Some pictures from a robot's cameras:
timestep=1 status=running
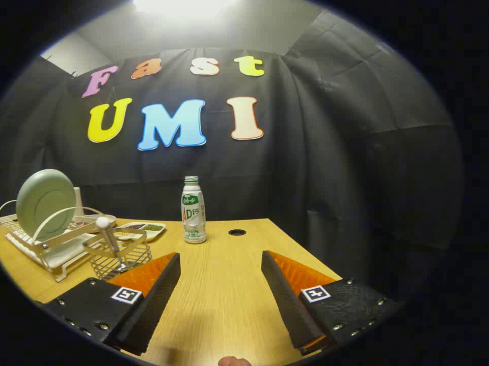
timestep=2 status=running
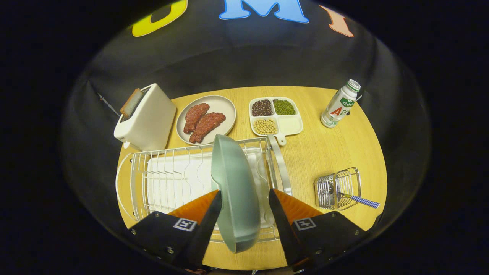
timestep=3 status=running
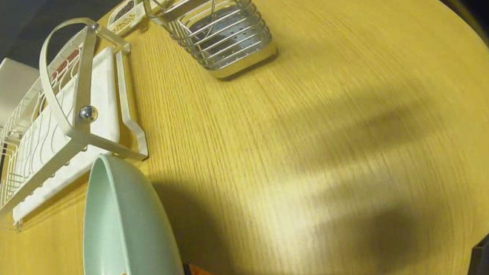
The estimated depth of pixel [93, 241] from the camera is 17.4 centimetres.
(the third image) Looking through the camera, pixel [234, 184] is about 16.9 centimetres away.
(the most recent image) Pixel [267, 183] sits 16.0 centimetres from the camera.
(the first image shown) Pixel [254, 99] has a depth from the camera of 79.5 centimetres.
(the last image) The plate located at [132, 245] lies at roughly 7.2 centimetres from the camera.
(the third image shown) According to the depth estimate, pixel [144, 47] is 32.0 centimetres from the camera.
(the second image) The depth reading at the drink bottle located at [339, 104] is 24.5 centimetres.
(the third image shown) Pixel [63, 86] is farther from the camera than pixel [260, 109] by 18.9 centimetres.
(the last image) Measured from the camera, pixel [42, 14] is 44.8 centimetres away.
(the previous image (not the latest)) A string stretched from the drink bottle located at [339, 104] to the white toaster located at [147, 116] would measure 51.2 centimetres.
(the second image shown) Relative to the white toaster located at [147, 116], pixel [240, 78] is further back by 24.7 centimetres.
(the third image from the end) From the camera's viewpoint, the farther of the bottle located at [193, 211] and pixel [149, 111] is pixel [149, 111].
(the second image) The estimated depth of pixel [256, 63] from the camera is 42.5 centimetres.
